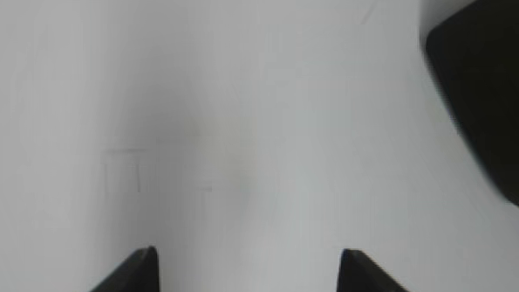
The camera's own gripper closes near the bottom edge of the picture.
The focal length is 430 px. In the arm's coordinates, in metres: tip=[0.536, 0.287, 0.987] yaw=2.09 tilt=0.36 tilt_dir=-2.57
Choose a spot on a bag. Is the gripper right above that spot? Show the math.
Bag: at (479, 82)
Spot straight below the gripper: (251, 208)
Gap right in the picture ≈ 0.170 m
Gap up in the picture ≈ 0.096 m
Picture right, in the arm's axes = (cos(yaw), sin(yaw)) = (cos(2.09), sin(2.09)) = (-0.496, 0.868)
Picture up, in the arm's axes = (-sin(yaw), cos(yaw)) = (-0.868, -0.496)
Move = gap right × picture right + gap up × picture up = 0.170 × (-0.496, 0.868) + 0.096 × (-0.868, -0.496) = (-0.168, 0.100) m
Goal = tip + move = (0.536, 0.287) + (-0.168, 0.100) = (0.368, 0.387) m
Length of the move = √((-0.168)² + 0.100²) = 0.196 m
Lined up (within 0.02 m)? 0.196 ≥ 0.02, so no
